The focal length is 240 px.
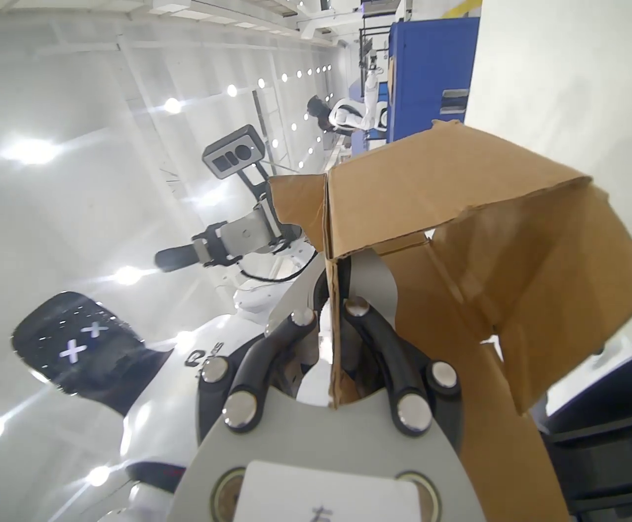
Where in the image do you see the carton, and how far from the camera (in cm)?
(444,197), 8.8 cm

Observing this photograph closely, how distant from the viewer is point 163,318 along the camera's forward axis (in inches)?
144.41

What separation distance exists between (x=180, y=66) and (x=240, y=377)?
16.918 ft

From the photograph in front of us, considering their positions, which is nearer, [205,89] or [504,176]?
[504,176]

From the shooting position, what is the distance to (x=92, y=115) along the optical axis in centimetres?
275.4

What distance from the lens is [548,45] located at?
26.4 centimetres

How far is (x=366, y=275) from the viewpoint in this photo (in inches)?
3.91

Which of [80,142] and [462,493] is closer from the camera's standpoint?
[462,493]

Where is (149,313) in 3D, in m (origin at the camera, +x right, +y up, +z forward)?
(-2.579, -0.970, 3.510)

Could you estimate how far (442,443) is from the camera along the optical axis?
2.05 inches

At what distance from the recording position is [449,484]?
46 millimetres

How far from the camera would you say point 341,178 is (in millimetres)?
130

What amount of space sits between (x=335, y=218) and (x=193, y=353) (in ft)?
1.339

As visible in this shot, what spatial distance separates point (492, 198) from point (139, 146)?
4455 millimetres

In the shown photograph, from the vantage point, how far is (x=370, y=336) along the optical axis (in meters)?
0.077

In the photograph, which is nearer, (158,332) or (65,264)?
(65,264)

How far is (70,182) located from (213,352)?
3802mm

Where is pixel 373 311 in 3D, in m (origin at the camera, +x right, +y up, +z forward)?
(0.020, -0.022, 0.084)
